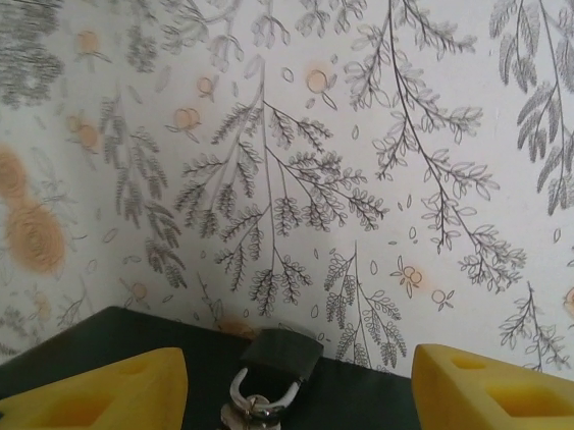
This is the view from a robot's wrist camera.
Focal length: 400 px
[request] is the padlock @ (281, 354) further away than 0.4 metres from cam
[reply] No
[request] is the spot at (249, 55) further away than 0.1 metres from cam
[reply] Yes
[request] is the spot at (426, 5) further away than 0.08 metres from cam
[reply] Yes
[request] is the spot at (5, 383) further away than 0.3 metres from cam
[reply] No
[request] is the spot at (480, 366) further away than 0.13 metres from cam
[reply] No
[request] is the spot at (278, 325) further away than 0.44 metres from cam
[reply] No
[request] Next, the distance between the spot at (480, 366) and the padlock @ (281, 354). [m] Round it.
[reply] ~0.11 metres
